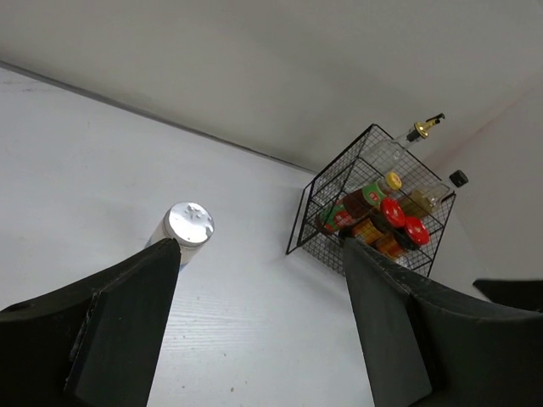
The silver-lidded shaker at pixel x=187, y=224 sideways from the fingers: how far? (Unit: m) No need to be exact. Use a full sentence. The sideways correction needed to align the end effector with the silver-lidded shaker at pixel x=187, y=224 is 0.09 m to the left.
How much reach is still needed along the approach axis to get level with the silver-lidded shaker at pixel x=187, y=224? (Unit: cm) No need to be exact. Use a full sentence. The forward distance from the fingertips along the gripper's axis to the silver-lidded shaker at pixel x=187, y=224 is 14 cm.
